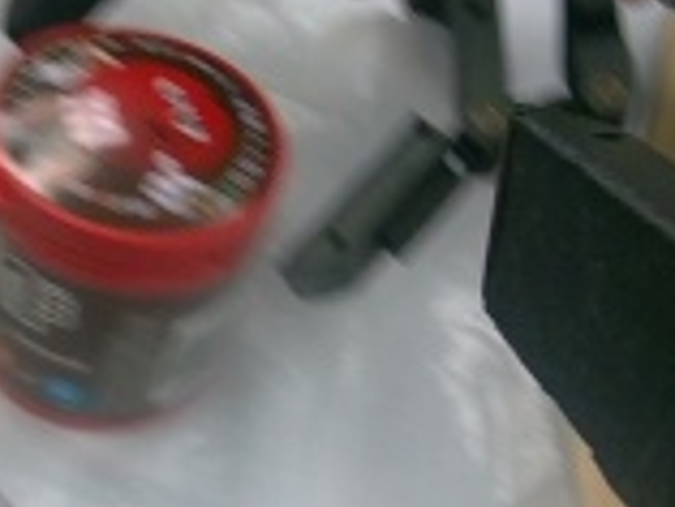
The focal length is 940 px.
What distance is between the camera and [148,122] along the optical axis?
19.1 centimetres

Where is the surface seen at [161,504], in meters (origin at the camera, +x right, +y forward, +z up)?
(-0.042, 0.219, -0.059)

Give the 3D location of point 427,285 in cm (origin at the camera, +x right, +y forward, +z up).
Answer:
(2.6, 29.5, -1.0)

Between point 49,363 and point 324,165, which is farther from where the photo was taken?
point 324,165

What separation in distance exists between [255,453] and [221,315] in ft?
0.154

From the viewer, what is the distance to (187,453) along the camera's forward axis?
231mm

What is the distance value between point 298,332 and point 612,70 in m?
0.114

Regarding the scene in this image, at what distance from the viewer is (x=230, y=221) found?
0.603ft

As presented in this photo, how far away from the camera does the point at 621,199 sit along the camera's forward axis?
9.0cm

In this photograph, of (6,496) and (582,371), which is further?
(6,496)

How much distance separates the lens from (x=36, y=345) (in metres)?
0.199

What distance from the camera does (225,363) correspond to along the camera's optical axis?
9.93 inches

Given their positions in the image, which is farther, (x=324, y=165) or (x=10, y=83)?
(x=324, y=165)

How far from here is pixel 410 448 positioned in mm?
255

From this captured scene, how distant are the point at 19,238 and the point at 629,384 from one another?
126 millimetres

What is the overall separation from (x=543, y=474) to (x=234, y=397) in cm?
8.5

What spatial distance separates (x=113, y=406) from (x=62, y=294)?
0.044 metres

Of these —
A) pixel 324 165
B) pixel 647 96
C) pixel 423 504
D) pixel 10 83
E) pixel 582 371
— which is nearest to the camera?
pixel 582 371

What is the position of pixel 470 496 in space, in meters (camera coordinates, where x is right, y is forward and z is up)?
(0.032, 0.252, -0.062)

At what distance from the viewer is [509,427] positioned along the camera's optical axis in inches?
10.69

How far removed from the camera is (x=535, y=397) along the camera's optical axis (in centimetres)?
28.2

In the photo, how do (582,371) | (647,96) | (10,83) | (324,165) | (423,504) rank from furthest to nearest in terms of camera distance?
(647,96) → (324,165) → (423,504) → (10,83) → (582,371)
